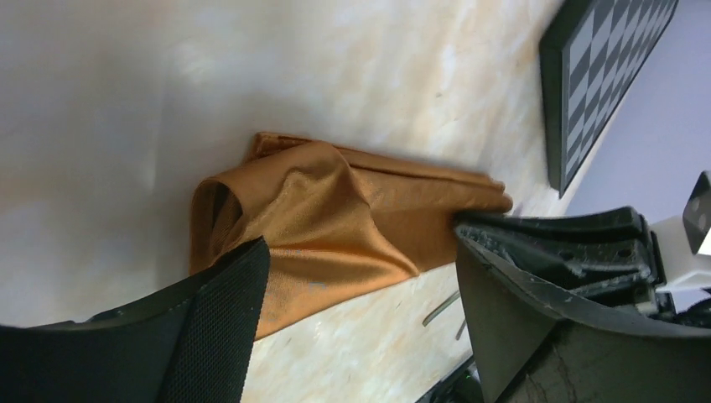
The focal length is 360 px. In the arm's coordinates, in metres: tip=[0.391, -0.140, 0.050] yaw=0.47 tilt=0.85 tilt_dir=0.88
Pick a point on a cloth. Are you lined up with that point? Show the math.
Cloth: at (349, 209)
Where the gripper would land, going straight down: (323, 224)
Gap right in the picture ≈ 0.014 m
Gap up in the picture ≈ 0.003 m
Picture right, in the arm's axes = (cos(yaw), sin(yaw)) = (cos(0.47), sin(0.47)) = (0.892, 0.453)
Picture up, in the arm's axes = (-sin(yaw), cos(yaw)) = (-0.453, 0.892)
Move = gap right * picture right + gap up * picture up = 0.014 * (0.892, 0.453) + 0.003 * (-0.453, 0.892) = (0.011, 0.009) m
Target = tip + move = (0.391, -0.140) + (0.011, 0.009) = (0.402, -0.131) m
Distance to move = sqrt(0.011^2 + 0.009^2) = 0.014 m
Lined up (within 0.02 m)? 0.014 < 0.02, so yes
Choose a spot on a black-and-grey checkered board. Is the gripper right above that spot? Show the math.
Black-and-grey checkered board: at (605, 49)
Where the gripper would land, going straight down: (323, 224)
Gap right in the picture ≈ 0.339 m
Gap up in the picture ≈ 0.036 m
Picture right, in the arm's axes = (cos(yaw), sin(yaw)) = (cos(0.47), sin(0.47)) = (0.892, 0.453)
Picture up, in the arm's axes = (-sin(yaw), cos(yaw)) = (-0.453, 0.892)
Move = gap right * picture right + gap up * picture up = 0.339 * (0.892, 0.453) + 0.036 * (-0.453, 0.892) = (0.286, 0.186) m
Target = tip + move = (0.391, -0.140) + (0.286, 0.186) = (0.677, 0.046) m
Distance to move = sqrt(0.286^2 + 0.186^2) = 0.341 m
Lined up (within 0.02 m)? 0.341 >= 0.02, so no
